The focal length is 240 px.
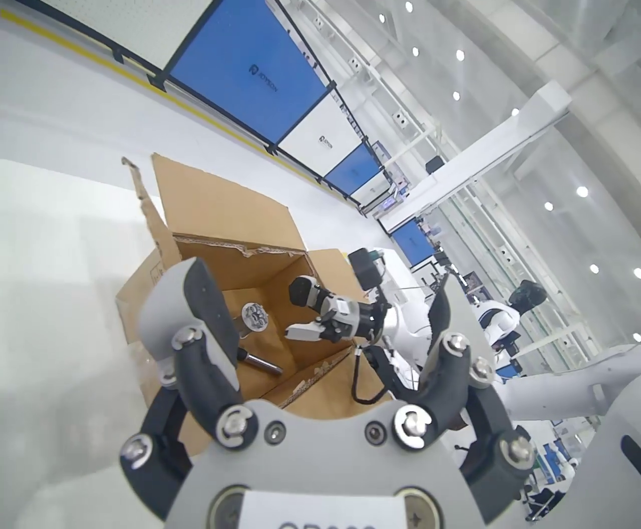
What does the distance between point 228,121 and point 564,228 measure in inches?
317.07

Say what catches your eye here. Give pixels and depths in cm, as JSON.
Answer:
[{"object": "rod", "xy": [261, 361], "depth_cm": 45.0}, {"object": "box", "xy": [225, 210], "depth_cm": 36.7}, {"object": "disc", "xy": [254, 317], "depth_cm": 43.6}]

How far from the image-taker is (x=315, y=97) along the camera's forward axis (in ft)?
8.98

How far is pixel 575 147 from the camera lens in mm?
5427

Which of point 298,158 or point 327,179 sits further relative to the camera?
point 327,179

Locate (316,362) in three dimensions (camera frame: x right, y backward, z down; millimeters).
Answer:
(-21, -511, 211)

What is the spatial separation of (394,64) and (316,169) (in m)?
5.24

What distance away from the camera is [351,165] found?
4349 mm

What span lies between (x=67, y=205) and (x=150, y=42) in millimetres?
2174

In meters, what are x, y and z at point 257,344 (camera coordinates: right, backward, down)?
(-0.142, -0.484, 0.164)

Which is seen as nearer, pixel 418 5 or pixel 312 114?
pixel 312 114

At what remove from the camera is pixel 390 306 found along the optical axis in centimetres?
38.3

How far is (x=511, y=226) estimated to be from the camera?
6.39m

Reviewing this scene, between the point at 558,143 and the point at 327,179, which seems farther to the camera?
the point at 558,143

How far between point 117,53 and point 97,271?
228.7 cm

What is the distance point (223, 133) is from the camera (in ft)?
7.89

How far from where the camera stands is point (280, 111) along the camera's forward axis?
8.807 feet

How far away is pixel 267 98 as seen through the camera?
247.3 cm
